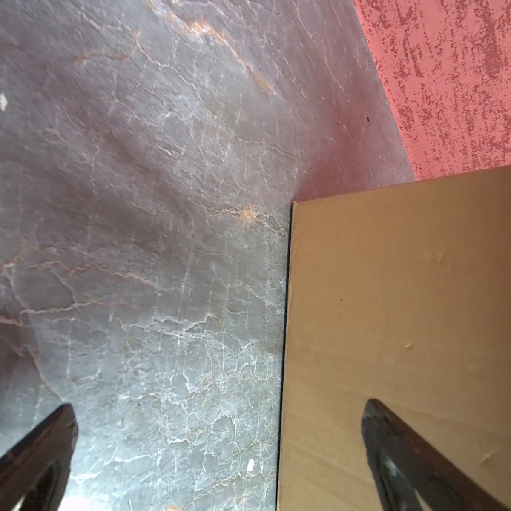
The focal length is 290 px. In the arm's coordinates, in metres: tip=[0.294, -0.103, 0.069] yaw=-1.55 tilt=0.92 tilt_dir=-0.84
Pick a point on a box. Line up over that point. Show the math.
Box: pixel (459, 282)
Where the gripper would land: (125, 375)
Gap right in the picture ≈ 0.123 m
Gap up in the picture ≈ 0.040 m
Picture right, in the arm's axes = (cos(yaw), sin(yaw)) = (cos(-1.55), sin(-1.55)) = (0.021, -1.000)
Picture up, in the arm's axes = (-sin(yaw), cos(yaw)) = (1.000, 0.021)
Move = gap right · picture right + gap up · picture up = 0.123 · (0.021, -1.000) + 0.040 · (1.000, 0.021) = (0.043, -0.122) m
Goal = tip + move = (0.294, -0.103) + (0.043, -0.122) = (0.337, -0.225) m
Length of the move = √(0.043² + (-0.122)²) = 0.129 m
Lined up before moving (within 0.02 m)? 0.129 ≥ 0.02, so no
